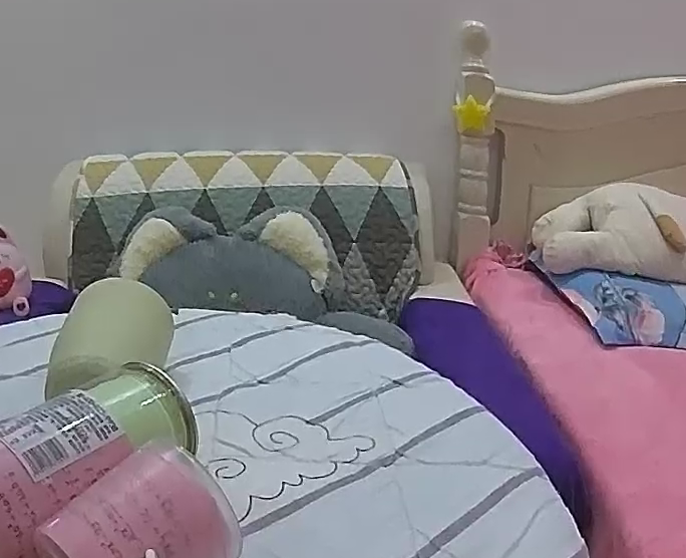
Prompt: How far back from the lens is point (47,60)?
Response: approximately 119.3 cm

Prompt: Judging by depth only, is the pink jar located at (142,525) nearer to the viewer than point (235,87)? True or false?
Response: true

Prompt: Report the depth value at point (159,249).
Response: approximately 103.4 cm

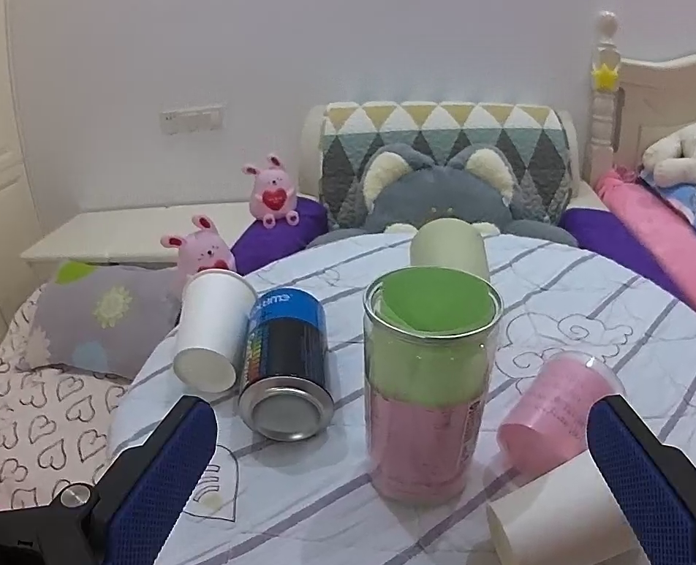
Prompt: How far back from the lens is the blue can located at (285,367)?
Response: approximately 28.4 cm

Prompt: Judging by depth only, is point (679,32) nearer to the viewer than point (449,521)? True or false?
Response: false

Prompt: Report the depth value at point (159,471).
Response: approximately 8.3 cm

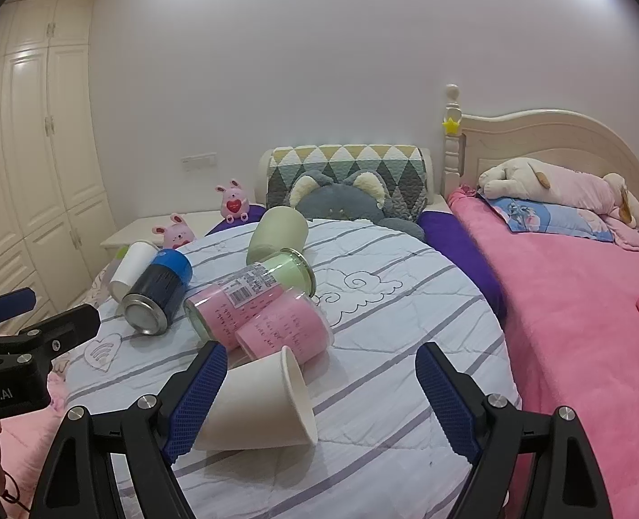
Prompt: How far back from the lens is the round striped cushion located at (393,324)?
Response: approximately 27.7 cm

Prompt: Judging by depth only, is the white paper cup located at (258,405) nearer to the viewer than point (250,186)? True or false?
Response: true

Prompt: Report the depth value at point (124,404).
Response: approximately 19.0 cm

